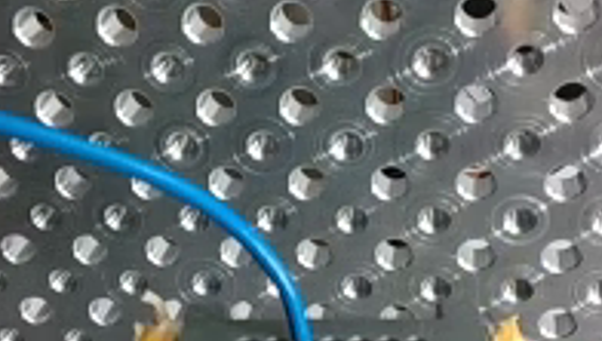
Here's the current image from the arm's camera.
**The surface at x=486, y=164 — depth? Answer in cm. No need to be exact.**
21

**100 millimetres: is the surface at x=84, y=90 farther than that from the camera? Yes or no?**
yes

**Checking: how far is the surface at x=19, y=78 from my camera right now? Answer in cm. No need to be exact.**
22

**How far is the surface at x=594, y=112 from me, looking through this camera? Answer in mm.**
203

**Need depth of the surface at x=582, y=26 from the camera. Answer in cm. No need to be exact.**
19

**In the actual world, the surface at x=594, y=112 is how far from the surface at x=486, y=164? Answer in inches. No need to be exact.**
1

